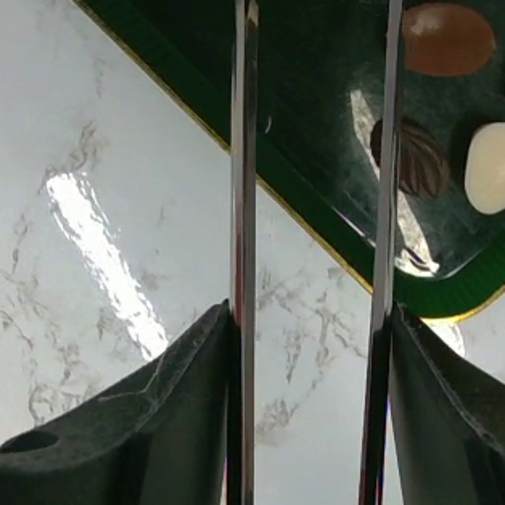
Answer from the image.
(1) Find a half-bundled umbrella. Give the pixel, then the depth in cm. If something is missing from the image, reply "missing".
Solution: missing
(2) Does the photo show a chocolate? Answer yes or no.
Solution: yes
